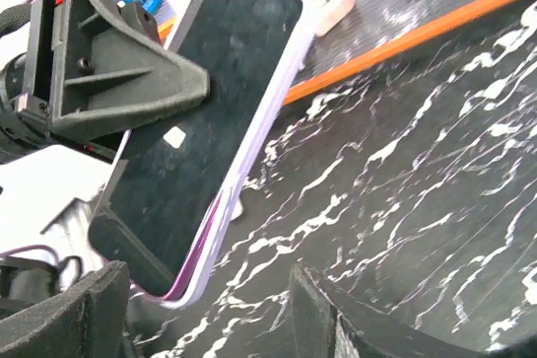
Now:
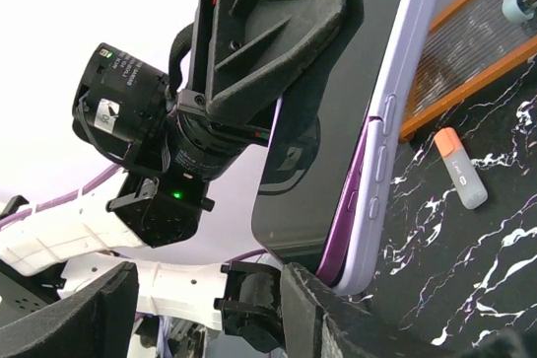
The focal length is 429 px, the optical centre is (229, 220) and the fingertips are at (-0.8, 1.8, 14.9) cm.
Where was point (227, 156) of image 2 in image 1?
[31, 148]
